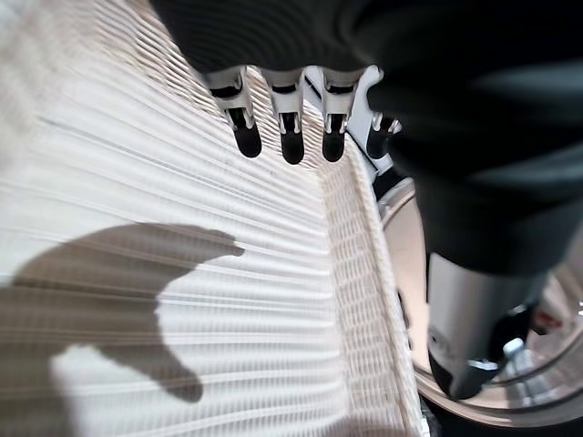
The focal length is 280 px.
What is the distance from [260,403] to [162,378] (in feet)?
0.26

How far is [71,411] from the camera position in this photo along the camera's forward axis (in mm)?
152

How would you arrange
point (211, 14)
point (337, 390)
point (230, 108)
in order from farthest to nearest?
point (337, 390), point (230, 108), point (211, 14)

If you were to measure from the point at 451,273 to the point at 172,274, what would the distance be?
0.20 m

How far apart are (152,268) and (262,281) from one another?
95mm

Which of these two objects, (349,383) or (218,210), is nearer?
(218,210)

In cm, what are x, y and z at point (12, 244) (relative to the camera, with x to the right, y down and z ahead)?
(-15.9, 0.5, 15.8)

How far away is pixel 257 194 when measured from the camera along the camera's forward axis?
0.30m

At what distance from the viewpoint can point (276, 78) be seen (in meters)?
0.10

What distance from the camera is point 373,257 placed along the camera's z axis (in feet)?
1.06

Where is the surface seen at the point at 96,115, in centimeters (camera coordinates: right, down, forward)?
(-14.9, -8.8, 21.1)

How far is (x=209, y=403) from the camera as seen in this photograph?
19.9 cm

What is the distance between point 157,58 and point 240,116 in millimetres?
169

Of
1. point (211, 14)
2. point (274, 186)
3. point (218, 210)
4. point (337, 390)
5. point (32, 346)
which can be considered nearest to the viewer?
point (211, 14)

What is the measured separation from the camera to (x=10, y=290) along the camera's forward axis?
0.497 ft

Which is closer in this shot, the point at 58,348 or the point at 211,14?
the point at 211,14

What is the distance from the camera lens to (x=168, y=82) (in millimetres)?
253

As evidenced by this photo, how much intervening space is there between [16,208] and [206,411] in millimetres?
172

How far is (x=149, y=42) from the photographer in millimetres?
228

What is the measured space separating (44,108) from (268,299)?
21.3 centimetres

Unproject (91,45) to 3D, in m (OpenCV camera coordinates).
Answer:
(-0.152, -0.140, 0.210)

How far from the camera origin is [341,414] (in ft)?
0.90

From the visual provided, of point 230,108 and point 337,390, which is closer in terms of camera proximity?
point 230,108
